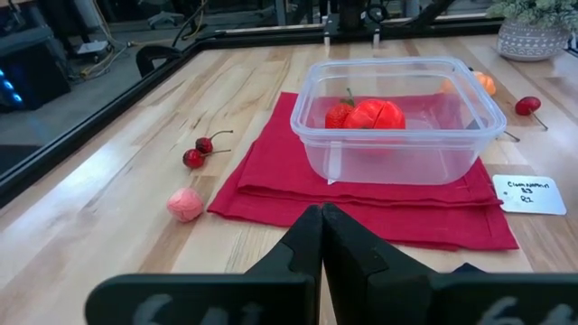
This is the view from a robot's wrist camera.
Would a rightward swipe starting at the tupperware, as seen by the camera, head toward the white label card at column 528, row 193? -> Yes.
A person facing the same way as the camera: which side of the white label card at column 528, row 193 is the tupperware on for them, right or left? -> Left.
